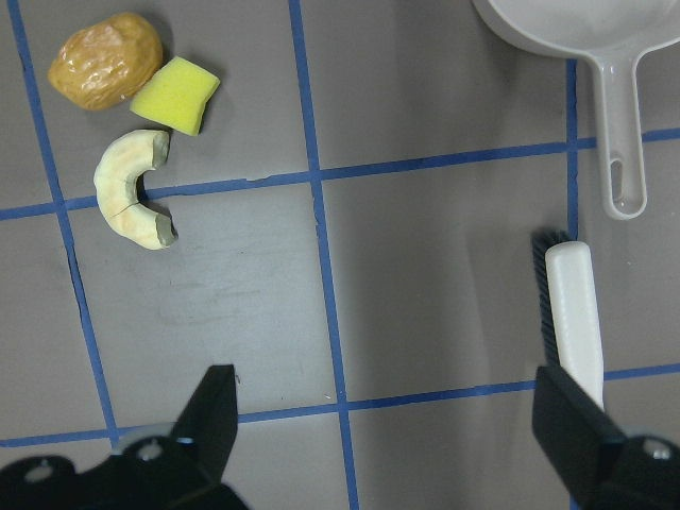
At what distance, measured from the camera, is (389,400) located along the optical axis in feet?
1.676

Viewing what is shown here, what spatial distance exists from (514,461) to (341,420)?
19.2cm

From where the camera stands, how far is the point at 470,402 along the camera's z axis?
0.514m

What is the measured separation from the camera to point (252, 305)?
48.5 cm

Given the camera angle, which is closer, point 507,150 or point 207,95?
point 207,95

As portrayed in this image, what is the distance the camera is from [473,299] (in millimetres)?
489

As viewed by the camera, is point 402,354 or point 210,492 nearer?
point 210,492

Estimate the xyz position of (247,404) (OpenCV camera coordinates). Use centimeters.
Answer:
(-10.4, 15.5, 50.8)

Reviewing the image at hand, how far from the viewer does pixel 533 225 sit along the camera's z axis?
47.5 centimetres

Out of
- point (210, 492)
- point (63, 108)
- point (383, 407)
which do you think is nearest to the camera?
point (210, 492)

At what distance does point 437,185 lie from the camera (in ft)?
1.523

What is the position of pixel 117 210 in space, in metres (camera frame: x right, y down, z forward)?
(-0.203, -0.037, 0.436)

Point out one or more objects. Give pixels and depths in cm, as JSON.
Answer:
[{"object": "yellow-green wedge", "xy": [175, 96], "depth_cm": 41.6}, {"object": "cream crescent slice", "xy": [128, 191], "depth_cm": 43.6}]

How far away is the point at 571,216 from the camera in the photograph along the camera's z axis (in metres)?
0.474

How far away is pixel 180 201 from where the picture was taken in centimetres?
46.3

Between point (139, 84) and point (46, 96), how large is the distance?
0.101 m

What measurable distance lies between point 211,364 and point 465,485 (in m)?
0.299

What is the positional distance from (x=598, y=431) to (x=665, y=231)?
454 mm
